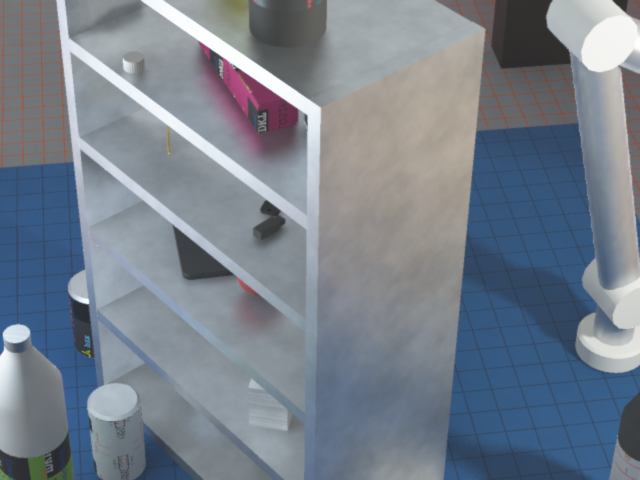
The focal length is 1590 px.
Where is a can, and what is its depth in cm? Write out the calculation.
Location: (116, 432)
Opposite edges: (91, 434), (142, 429)
Size in pixels = √((142 - 91)² + (434 - 429)²) = 51 px
True size ≈ 6.3 cm
Depth = focal length × true size / size in pixels = 1590 × 6.3 / 51 = 196.4 cm
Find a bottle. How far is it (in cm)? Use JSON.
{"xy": [32, 413], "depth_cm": 180.4}
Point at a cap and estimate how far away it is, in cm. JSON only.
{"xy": [133, 62], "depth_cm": 172.4}
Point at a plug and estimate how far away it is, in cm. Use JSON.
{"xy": [268, 227], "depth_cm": 172.8}
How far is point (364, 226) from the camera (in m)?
1.586
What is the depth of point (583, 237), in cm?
241.8
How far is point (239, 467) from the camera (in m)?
2.023
